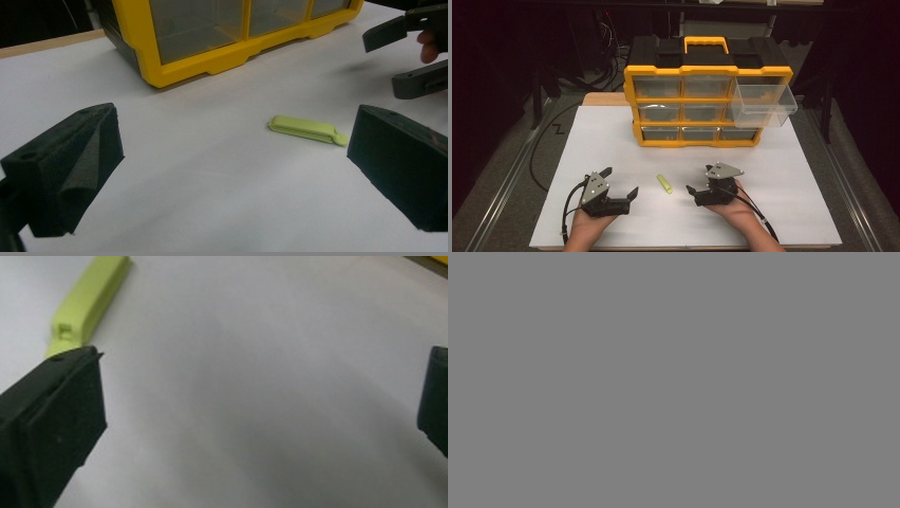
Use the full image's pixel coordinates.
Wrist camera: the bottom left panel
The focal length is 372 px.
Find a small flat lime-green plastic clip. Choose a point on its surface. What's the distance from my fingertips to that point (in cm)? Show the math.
Where the fingertips would meet: at (260, 376), depth ≈ 11.2 cm
Small flat lime-green plastic clip: at (87, 297), depth ≈ 15.4 cm
Ahead = object depth - fingertip depth = 15.4 - 11.2 = 4.2 cm
Right of the fingertips ≈ -6.9 cm
Down from the fingertips ≈ -3.0 cm
Straight-line distance = √(ahead² + right² + down²) = √(4.2² + (-6.9)² + (-3.0)²) = 8.6 cm
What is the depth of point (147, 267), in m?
0.185
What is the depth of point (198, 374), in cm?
14.6
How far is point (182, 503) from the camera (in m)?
0.116
